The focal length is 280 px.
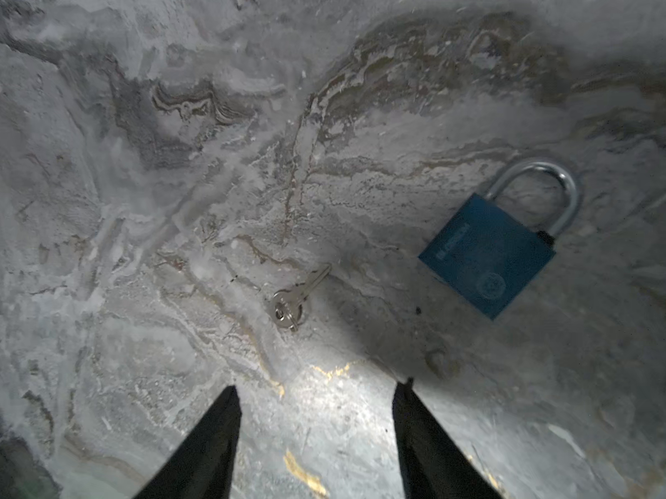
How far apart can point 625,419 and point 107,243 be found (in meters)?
0.29

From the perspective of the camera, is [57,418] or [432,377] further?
[57,418]

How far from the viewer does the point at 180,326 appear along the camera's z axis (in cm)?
17.3

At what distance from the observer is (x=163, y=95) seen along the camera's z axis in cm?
18.3

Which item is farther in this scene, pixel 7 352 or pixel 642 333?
pixel 7 352

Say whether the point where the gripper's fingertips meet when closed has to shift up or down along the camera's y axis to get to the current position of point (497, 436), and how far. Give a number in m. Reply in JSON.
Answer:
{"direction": "down", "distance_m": 0.027}

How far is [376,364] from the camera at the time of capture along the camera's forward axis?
0.14 metres

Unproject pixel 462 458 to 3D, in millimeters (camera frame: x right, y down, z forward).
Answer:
(29, 43, 65)

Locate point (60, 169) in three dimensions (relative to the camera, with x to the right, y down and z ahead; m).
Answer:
(-0.221, -0.061, 0.211)

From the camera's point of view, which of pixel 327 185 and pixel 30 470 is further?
pixel 30 470

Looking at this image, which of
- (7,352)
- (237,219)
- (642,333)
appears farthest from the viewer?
(7,352)

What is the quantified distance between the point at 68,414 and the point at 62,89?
0.24 metres

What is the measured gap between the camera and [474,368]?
5.08 inches

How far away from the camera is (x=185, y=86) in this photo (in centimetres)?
17.8

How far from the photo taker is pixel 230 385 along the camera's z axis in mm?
162

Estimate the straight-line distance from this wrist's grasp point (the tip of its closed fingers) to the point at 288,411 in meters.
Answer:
0.07

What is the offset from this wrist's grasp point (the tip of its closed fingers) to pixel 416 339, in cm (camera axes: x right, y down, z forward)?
(4.6, -0.9, 4.0)

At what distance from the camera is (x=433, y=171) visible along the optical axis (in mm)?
135

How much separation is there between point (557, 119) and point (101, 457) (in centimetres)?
32.5

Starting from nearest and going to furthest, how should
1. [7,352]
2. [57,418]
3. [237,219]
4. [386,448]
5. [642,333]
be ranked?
[642,333] → [386,448] → [237,219] → [57,418] → [7,352]

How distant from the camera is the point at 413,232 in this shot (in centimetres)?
13.7

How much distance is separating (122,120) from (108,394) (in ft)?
0.60

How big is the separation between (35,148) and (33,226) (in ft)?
0.21

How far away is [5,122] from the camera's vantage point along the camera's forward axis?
0.23m

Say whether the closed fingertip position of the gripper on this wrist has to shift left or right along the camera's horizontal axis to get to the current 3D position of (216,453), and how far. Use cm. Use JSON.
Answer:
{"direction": "left", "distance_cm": 2.4}

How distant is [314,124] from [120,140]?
151 mm

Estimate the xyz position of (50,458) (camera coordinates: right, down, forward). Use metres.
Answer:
(-0.215, 0.149, 0.203)
